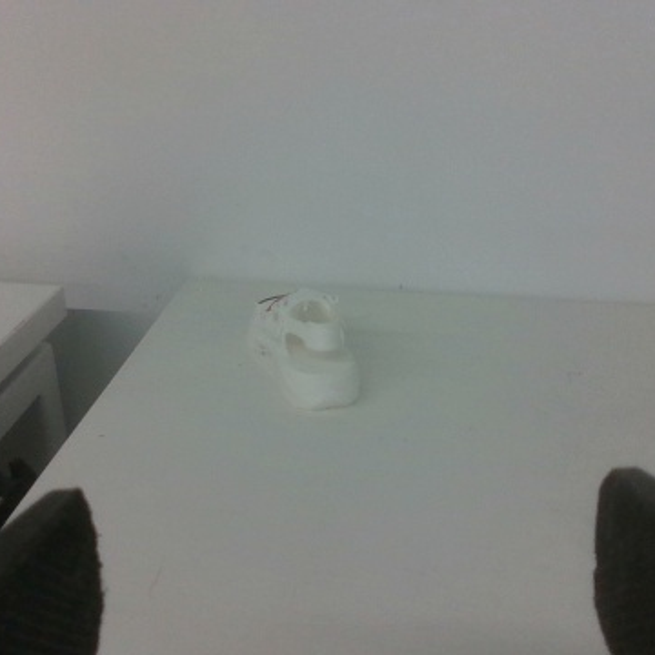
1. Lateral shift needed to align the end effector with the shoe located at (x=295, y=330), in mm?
Left: 22 millimeters
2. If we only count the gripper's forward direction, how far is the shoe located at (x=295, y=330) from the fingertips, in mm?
About 381 millimeters
